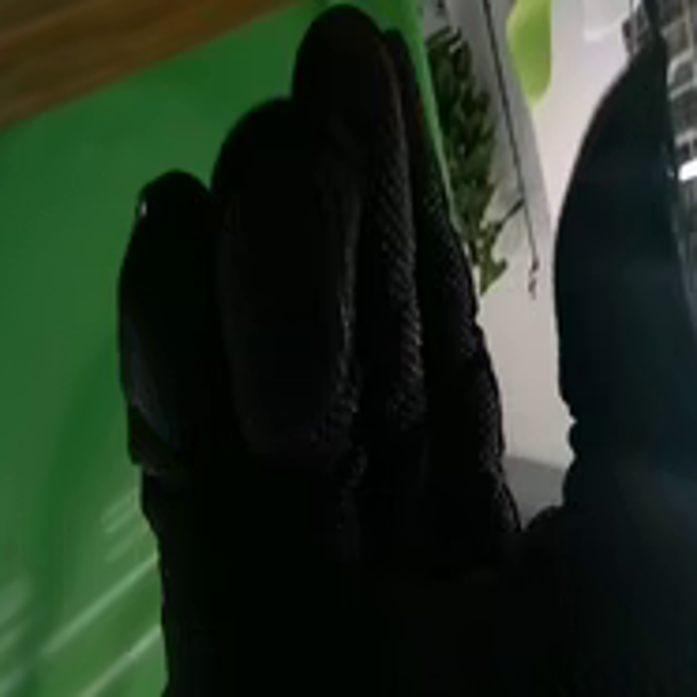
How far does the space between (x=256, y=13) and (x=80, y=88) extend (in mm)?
173

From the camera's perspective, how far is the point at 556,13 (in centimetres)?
269.4

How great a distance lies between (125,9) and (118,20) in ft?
0.034

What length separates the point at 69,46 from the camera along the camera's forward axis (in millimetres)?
361

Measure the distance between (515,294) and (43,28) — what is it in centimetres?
298.1

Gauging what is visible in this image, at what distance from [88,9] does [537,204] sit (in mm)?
2887

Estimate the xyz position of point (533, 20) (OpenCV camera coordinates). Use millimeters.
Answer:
(1192, -1185, 2635)

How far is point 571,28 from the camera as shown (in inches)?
106.17

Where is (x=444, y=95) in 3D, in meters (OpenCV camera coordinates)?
(0.650, -0.964, 2.828)

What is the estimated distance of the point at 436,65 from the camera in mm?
2781

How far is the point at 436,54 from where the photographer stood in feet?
9.095

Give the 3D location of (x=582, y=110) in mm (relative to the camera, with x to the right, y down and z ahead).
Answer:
(1596, -913, 2774)

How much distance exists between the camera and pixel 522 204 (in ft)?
9.267

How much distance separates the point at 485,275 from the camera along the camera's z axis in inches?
121.67

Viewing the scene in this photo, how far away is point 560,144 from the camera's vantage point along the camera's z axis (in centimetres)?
283.8

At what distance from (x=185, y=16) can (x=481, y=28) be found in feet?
8.881

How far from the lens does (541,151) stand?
285.5cm
